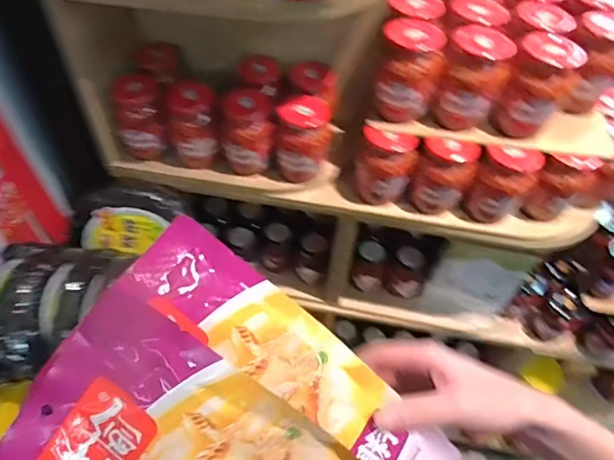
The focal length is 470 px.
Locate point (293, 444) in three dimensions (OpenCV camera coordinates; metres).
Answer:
(-0.009, 0.138, 0.308)

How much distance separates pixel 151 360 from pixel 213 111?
46.8cm

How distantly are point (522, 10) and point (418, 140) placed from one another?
0.24 meters

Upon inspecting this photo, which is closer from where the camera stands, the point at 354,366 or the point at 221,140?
the point at 354,366

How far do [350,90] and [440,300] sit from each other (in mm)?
456

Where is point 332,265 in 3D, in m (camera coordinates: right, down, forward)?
(0.046, 0.064, 0.874)

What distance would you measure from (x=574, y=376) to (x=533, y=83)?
2.891 feet

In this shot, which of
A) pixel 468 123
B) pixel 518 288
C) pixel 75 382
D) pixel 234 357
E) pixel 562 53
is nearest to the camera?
pixel 75 382

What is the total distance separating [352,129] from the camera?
0.82 meters

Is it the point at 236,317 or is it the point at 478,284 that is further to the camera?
the point at 478,284

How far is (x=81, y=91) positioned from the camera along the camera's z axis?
639mm

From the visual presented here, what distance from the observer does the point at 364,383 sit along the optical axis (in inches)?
14.42

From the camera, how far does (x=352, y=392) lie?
0.36m

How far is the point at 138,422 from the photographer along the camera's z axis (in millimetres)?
290

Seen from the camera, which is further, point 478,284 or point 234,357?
point 478,284

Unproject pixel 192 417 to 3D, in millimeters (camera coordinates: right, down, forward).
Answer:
(-71, 115, 290)

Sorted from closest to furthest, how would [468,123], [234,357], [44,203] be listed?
[234,357] < [468,123] < [44,203]

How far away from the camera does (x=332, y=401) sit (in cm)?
35.1

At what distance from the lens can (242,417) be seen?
29.7 centimetres

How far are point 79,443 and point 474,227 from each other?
23.49 inches

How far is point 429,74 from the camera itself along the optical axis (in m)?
0.61

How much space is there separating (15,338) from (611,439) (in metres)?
0.66

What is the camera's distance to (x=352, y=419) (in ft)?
1.18
